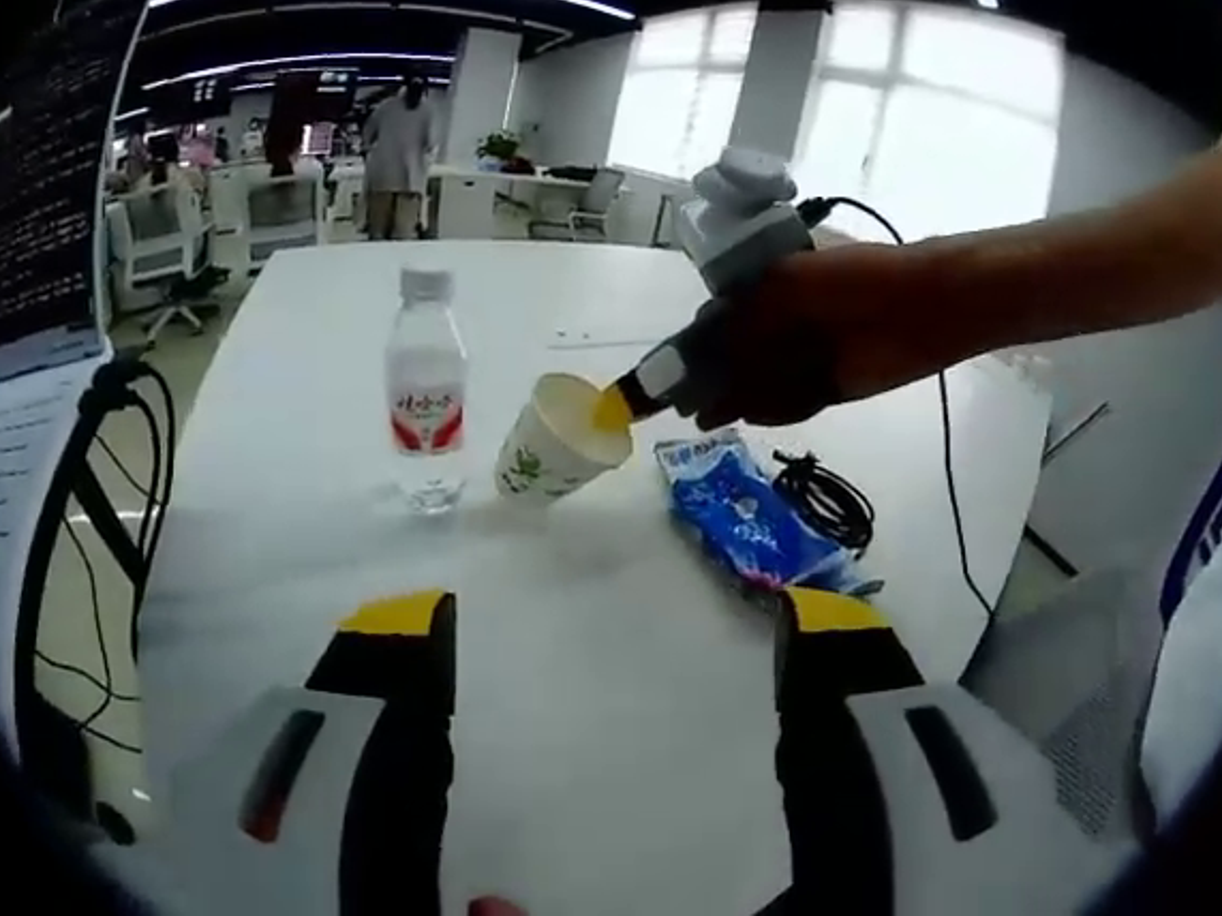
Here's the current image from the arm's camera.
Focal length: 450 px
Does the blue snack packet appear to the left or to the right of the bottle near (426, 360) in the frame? Right
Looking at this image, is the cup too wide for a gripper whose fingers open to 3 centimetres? Yes
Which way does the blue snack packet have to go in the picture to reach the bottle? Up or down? Up
